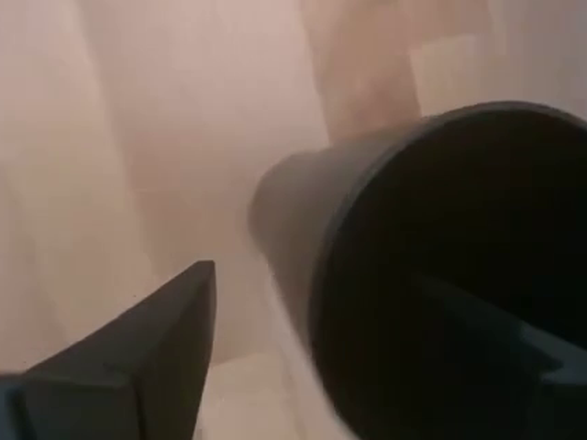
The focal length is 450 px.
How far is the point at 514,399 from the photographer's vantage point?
64 millimetres

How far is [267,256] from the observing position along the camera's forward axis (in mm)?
204

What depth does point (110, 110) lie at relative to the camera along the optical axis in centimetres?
18.1

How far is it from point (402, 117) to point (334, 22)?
0.175 ft

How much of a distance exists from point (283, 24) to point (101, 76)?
8.1cm

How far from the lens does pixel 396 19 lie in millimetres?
206

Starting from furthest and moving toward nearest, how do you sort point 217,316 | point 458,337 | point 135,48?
point 217,316, point 135,48, point 458,337

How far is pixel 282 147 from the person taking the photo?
0.20m

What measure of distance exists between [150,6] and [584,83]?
0.710 ft

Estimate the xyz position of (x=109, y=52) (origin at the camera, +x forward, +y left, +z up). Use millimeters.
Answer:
(178, 76, 69)

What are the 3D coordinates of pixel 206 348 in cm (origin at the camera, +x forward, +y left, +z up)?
(9.4, 1.9, -2.7)

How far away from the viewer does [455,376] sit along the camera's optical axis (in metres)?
0.08

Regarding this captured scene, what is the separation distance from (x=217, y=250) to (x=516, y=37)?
17.8cm

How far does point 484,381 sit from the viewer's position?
0.230 ft

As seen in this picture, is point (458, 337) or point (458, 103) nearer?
point (458, 337)

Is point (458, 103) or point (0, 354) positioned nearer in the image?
point (0, 354)

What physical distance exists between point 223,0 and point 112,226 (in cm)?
10.8

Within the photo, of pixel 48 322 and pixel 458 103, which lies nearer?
pixel 48 322

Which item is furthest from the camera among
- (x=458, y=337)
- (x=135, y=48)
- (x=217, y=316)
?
(x=217, y=316)

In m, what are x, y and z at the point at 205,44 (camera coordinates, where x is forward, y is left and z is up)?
(0.187, 0.038, 0.075)

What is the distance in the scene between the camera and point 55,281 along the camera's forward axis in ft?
0.60

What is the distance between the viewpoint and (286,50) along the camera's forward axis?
195mm

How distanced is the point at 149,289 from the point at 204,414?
6.6cm
